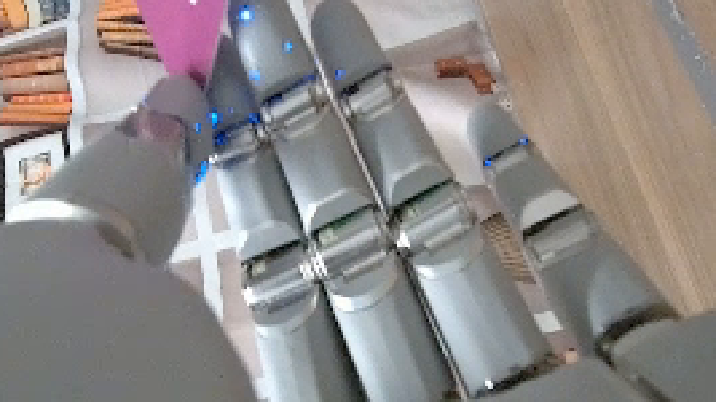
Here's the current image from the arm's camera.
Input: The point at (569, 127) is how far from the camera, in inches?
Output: 19.5 in
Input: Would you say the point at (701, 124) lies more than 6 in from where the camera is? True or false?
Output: true
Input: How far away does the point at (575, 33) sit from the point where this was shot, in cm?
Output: 45.3 cm
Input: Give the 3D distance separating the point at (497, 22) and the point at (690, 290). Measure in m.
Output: 0.351 m
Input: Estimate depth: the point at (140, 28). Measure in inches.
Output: 30.2 in
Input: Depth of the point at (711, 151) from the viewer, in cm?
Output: 31.6 cm
